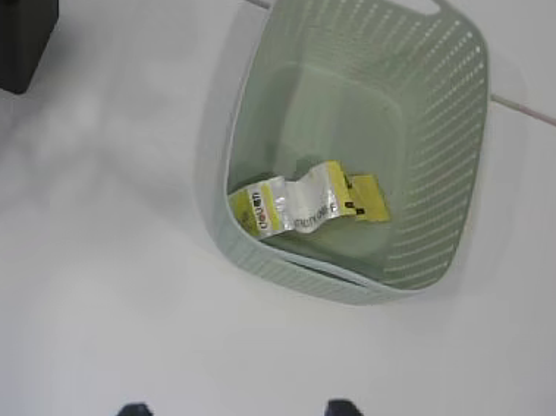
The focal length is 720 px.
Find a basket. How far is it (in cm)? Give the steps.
Location: (373, 84)
Opposite edges: (240, 104), (478, 163)
Size in the image = √((478 - 240)² + (163 - 104)²) = 245 px
Real size ≈ 16.9 cm
Depth = focal length · real size / size in the image = 720 · 16.9 / 245 = 49.7 cm
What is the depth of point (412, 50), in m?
0.517
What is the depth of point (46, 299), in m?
0.461
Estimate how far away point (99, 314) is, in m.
0.465
